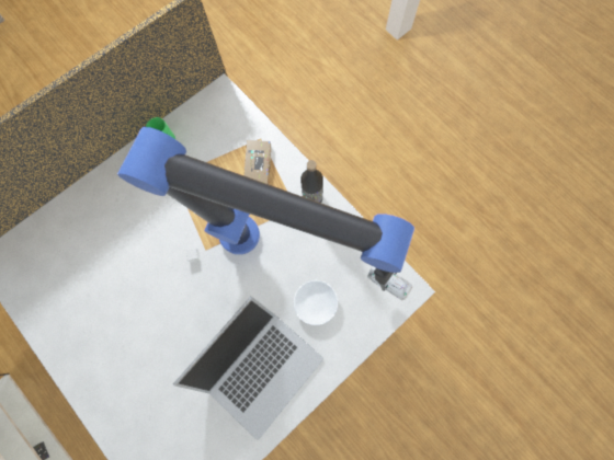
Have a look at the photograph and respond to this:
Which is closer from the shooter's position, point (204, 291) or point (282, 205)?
point (282, 205)

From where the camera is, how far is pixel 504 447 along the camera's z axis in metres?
1.825

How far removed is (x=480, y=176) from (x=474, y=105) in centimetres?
43.6

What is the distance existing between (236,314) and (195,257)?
31.5cm

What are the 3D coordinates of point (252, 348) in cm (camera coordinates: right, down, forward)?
(-18.0, 39.4, 134.8)

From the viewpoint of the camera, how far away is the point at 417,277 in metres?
1.405

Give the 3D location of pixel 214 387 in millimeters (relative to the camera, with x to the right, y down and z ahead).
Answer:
(-300, 509, 1322)

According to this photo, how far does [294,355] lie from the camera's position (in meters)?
1.340

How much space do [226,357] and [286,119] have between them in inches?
56.43

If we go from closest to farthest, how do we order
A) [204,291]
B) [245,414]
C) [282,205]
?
[282,205], [245,414], [204,291]

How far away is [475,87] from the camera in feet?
7.544

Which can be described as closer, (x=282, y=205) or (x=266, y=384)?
(x=282, y=205)

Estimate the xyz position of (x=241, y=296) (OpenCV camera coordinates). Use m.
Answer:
(-0.225, 0.229, 1.405)

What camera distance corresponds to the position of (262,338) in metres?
1.356

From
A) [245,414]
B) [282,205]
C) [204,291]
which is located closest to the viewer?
[282,205]

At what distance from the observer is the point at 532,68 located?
7.617ft

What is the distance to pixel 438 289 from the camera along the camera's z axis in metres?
2.013

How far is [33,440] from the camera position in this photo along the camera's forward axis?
6.162ft

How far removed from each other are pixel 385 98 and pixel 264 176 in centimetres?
116.8

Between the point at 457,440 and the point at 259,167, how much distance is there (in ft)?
4.983

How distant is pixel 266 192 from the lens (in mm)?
939

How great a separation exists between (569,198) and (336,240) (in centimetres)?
175.9
